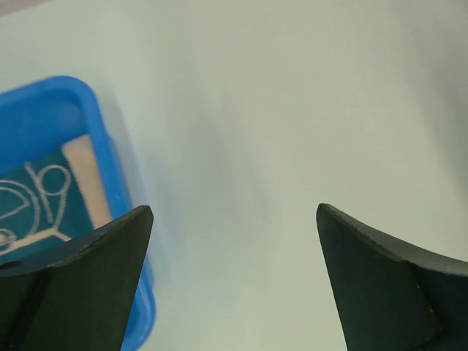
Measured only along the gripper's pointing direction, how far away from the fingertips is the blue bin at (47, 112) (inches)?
8.3in

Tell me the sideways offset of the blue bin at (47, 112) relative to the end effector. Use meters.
0.237m to the left

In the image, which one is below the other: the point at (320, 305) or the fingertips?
the point at (320, 305)

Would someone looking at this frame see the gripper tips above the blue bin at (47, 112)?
no

